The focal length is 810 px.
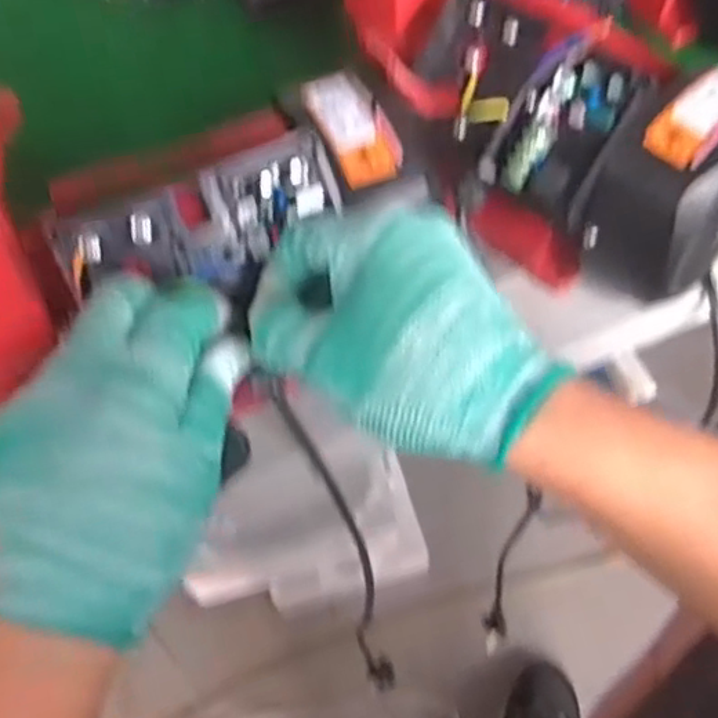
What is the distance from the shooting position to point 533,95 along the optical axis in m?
0.419

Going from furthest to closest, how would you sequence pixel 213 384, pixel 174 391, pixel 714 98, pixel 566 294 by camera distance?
pixel 566 294, pixel 714 98, pixel 213 384, pixel 174 391

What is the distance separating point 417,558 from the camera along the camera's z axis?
1112 millimetres

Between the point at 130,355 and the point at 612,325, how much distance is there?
0.947 feet

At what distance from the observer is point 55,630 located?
302mm

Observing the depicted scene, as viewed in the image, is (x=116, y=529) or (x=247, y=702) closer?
(x=116, y=529)

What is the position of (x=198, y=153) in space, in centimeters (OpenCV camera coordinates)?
(-9.4, -12.1, 48.7)

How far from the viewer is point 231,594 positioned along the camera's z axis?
3.565ft

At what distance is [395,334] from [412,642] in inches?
34.65

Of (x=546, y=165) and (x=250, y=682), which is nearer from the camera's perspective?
(x=546, y=165)

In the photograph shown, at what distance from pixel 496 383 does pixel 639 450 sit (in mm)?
56

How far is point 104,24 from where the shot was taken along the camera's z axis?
65.2 centimetres

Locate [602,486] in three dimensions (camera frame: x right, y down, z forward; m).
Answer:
(0.087, 0.046, 0.280)

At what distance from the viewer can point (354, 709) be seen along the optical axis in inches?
40.38

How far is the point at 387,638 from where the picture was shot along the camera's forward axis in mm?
1077

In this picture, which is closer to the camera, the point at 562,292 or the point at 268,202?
the point at 268,202

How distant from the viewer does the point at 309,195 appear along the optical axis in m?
0.379

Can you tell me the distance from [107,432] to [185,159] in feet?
0.772

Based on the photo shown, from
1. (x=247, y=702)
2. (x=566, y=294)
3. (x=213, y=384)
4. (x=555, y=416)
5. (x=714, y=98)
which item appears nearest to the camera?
(x=555, y=416)

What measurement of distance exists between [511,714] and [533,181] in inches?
31.14

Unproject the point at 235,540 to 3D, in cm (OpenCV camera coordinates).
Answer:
(-16.1, 24.1, 108.1)

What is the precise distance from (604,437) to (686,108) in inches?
8.15

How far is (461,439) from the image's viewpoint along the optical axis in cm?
29.4
